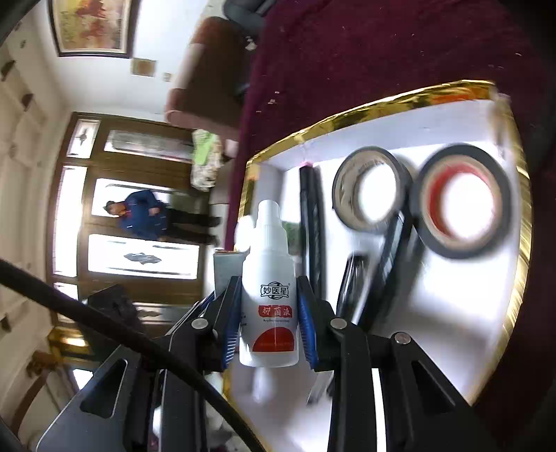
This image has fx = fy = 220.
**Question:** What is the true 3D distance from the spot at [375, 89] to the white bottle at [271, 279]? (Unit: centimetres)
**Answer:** roughly 15.8 cm

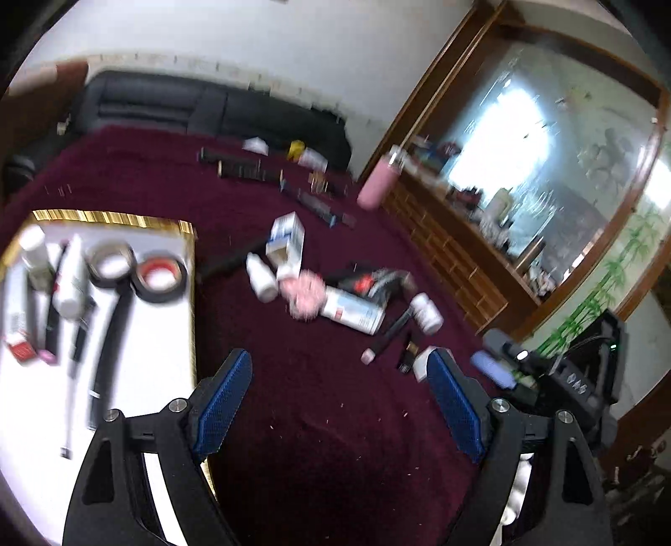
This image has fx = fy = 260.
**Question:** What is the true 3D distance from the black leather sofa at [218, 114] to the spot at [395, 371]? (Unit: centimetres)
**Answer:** roughly 145.8 cm

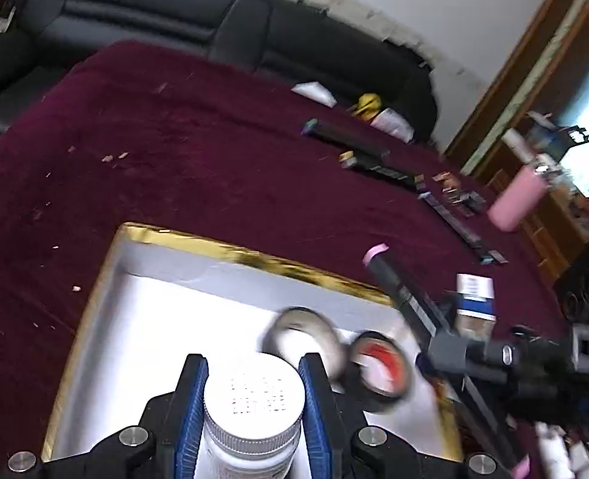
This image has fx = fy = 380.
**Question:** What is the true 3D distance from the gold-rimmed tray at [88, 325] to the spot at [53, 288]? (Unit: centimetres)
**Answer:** roughly 5.8 cm

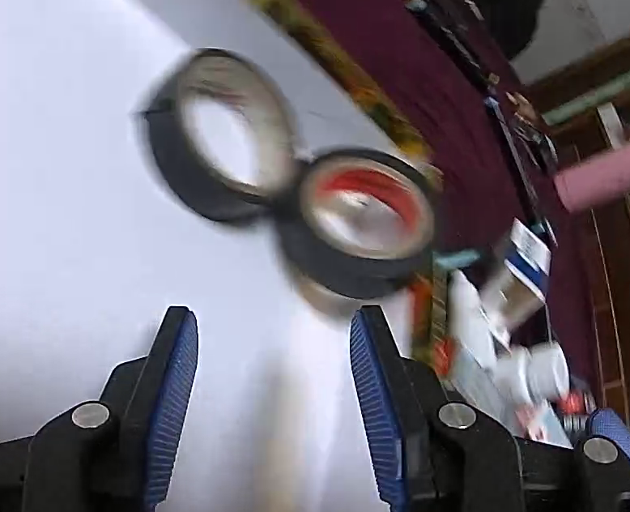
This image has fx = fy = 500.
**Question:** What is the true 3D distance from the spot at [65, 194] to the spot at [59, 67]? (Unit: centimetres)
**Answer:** roughly 3.8 cm

